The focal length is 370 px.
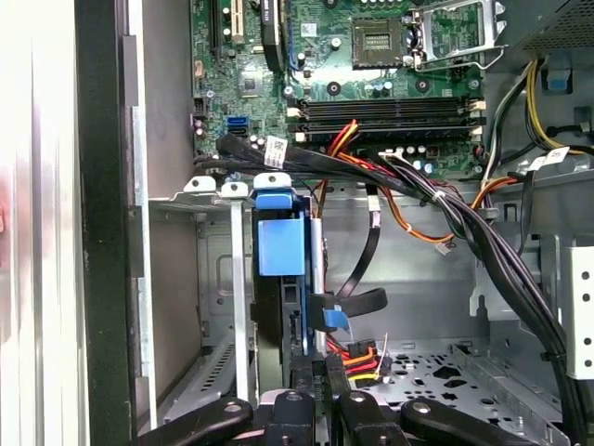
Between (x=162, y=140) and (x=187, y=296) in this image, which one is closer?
(x=162, y=140)

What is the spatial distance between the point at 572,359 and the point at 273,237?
149mm

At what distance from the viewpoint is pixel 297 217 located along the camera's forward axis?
0.601 feet

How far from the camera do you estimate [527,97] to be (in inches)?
11.43

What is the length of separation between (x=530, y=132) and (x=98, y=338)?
0.325m

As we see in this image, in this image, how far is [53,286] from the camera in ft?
1.095

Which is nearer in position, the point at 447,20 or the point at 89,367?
the point at 89,367

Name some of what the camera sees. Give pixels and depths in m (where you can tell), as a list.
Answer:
- green motherboard (371, 84): 0.310 m
- disk (279, 245): 0.172 m
- blue plug (336, 317)

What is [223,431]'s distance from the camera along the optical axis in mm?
96

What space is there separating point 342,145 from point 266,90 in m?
0.103

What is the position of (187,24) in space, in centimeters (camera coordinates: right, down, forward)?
(-9.2, -17.1, 30.9)

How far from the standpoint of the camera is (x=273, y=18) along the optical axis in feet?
0.796

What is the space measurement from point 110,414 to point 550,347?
0.220 meters

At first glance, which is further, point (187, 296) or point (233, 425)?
point (187, 296)

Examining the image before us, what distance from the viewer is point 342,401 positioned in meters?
0.110

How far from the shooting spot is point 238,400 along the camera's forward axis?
0.107 m

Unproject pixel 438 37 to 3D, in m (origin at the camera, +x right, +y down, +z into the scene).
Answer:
(0.120, -0.159, 0.307)

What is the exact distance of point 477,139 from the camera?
1.011 ft
